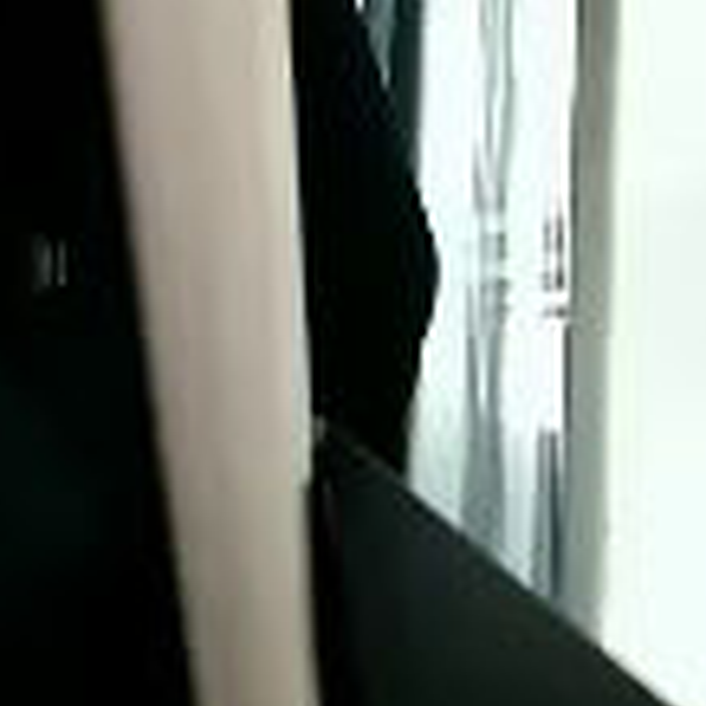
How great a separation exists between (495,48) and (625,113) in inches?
1.31

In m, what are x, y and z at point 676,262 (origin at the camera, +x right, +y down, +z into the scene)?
(0.069, -0.020, 0.339)

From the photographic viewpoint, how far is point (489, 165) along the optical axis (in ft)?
1.06

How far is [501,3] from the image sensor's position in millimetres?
325

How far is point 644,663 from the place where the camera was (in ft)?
1.09

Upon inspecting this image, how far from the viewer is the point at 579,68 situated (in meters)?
0.33

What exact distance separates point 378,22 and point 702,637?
0.478 ft

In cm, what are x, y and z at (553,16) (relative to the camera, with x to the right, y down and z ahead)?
(4.2, -7.1, 32.9)

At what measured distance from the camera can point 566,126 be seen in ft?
1.08

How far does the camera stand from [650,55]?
1.112 feet

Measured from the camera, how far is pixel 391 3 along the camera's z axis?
314 millimetres

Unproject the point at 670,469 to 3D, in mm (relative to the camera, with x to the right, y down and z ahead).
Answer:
(67, 24, 336)

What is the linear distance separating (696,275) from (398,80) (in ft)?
0.26

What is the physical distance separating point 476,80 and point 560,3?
27mm

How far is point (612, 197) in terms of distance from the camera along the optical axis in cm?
33.3

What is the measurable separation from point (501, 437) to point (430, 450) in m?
0.02

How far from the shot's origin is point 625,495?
331 millimetres

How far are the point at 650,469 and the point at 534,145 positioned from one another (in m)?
0.07
